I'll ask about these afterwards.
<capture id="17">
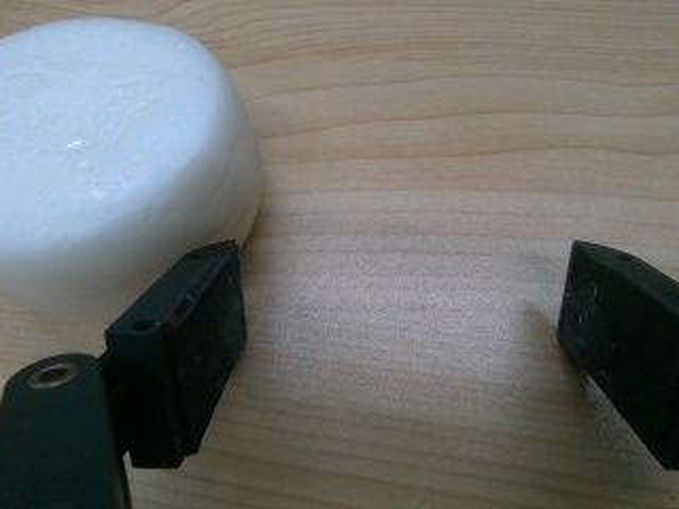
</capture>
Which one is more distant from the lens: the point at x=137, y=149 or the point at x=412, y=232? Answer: the point at x=412, y=232
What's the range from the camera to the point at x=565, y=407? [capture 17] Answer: approx. 9.5cm
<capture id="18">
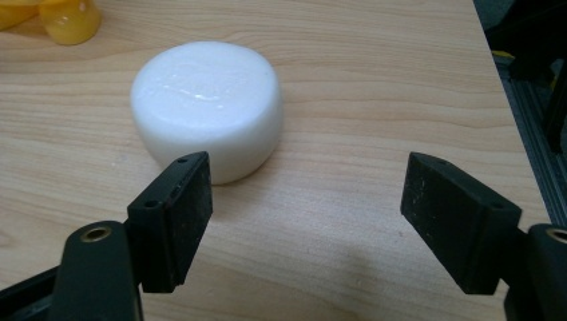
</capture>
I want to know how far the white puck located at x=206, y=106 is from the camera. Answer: approx. 11.5cm
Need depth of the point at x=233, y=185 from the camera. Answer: approx. 13.7cm
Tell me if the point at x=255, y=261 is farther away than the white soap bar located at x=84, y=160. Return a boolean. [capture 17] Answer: true
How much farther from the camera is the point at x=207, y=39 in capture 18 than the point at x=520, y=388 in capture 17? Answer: 9.8cm
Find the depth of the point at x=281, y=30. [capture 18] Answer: approx. 20.4cm
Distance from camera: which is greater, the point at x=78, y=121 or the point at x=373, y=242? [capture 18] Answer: the point at x=78, y=121
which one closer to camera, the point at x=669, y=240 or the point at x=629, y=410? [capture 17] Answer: the point at x=629, y=410
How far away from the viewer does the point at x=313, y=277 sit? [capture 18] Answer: approx. 11.6cm
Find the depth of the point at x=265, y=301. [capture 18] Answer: approx. 11.1cm
